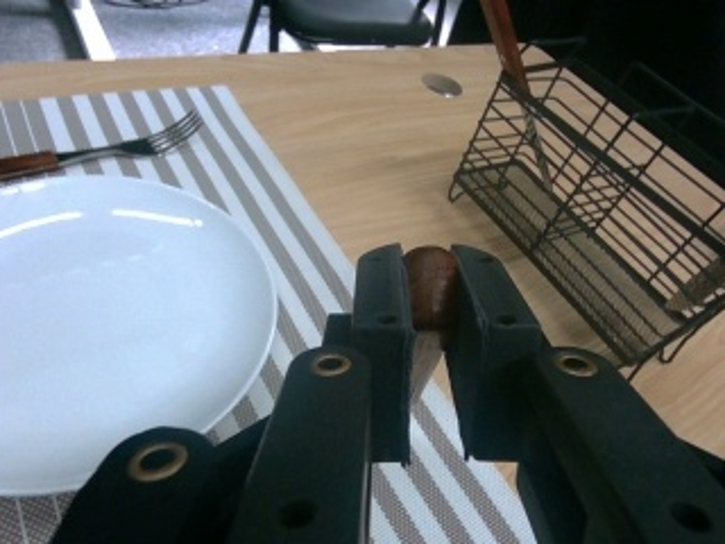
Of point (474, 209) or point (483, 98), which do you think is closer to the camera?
point (474, 209)

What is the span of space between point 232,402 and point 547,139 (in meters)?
0.454

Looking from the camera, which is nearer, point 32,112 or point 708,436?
point 708,436

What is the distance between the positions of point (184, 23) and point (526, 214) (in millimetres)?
1711

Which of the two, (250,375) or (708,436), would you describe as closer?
(250,375)

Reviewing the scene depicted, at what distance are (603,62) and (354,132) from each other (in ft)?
4.391

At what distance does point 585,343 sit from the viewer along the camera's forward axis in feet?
1.167

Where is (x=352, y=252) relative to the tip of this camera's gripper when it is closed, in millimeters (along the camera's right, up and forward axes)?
(-21, 22, 249)

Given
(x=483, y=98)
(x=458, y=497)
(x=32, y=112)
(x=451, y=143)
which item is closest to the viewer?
(x=458, y=497)

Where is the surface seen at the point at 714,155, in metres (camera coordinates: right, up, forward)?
(0.923, 0.306, 1.249)

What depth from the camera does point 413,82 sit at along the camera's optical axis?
55.8 centimetres

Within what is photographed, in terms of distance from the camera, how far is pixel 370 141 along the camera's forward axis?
18.13 inches

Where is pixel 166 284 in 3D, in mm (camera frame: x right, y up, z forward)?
(-119, -8, 303)

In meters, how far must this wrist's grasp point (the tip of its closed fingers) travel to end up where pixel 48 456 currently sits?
0.205

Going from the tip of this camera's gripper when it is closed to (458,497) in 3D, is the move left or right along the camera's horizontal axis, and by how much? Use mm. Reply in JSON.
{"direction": "right", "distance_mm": 39}

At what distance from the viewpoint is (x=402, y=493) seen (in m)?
0.257

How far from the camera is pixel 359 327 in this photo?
0.077 meters

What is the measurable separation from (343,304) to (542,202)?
23.7cm

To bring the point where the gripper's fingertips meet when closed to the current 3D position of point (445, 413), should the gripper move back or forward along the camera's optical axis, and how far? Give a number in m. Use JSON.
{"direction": "forward", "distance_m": 0.180}

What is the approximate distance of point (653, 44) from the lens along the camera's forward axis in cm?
132.8

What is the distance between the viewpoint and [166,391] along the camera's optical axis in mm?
261

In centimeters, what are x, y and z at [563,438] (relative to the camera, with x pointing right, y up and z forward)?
(2.5, -2.1, 6.1)

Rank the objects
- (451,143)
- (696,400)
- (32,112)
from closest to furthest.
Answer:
1. (696,400)
2. (32,112)
3. (451,143)

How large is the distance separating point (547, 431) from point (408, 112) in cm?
48.7

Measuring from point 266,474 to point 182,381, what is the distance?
0.232 meters

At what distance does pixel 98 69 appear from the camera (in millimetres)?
436

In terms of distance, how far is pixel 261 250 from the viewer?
1.127 feet
